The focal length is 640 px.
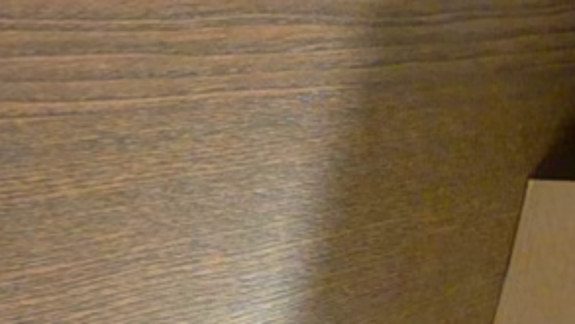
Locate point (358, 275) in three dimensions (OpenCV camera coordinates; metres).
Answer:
(0.027, 0.043, 0.237)

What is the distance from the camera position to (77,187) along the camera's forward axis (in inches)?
7.59

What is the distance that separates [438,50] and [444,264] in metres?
0.085

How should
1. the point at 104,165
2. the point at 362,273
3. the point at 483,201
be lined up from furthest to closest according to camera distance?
the point at 483,201 > the point at 362,273 > the point at 104,165

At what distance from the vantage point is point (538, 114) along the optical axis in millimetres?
281

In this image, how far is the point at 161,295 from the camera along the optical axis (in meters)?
0.203

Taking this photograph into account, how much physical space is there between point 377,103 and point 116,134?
0.321ft

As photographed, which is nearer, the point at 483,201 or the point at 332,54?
the point at 332,54

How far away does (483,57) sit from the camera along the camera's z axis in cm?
26.7

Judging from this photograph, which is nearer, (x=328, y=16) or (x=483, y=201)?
(x=328, y=16)

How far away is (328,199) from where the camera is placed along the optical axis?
23.3cm

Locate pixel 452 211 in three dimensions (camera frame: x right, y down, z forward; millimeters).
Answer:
(67, 20, 258)

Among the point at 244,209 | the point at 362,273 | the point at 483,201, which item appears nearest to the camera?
the point at 244,209

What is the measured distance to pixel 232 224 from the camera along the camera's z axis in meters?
0.215

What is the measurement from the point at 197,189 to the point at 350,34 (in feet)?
0.266

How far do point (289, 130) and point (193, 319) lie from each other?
73 millimetres

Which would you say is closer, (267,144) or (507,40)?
(267,144)

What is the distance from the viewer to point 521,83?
27.6 cm

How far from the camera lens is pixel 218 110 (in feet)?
0.702

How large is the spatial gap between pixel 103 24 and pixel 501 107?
0.538 feet

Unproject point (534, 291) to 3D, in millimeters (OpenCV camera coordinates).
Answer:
(103, 54, 260)

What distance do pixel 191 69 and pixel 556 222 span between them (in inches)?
6.35

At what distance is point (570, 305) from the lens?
246 millimetres
